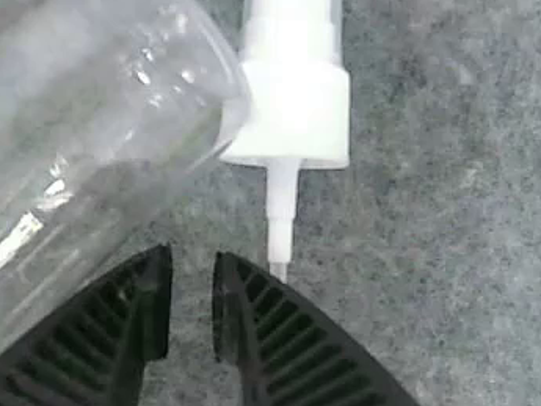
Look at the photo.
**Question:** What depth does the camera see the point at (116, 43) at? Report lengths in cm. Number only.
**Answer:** 13.6

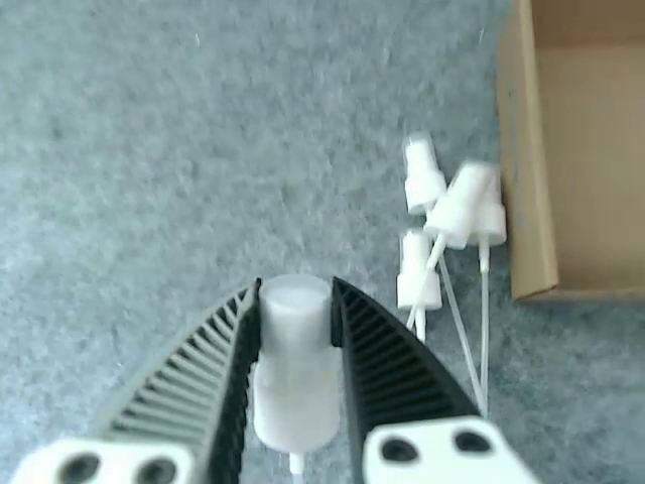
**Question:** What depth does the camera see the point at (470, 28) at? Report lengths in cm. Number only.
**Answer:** 27.6

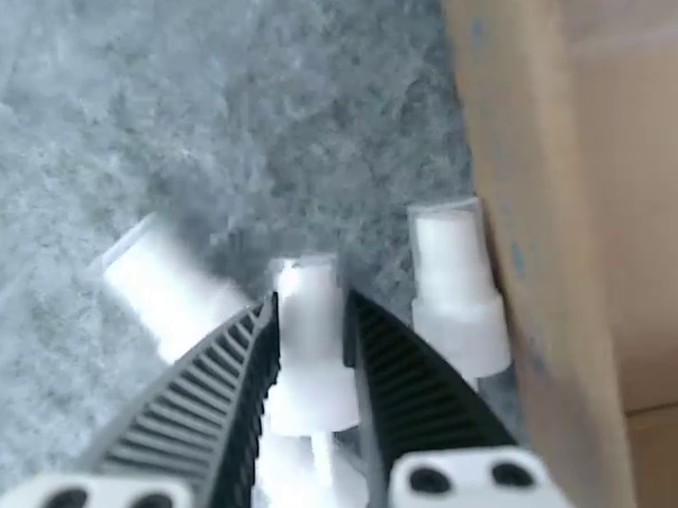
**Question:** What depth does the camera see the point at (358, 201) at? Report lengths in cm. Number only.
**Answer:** 14.8

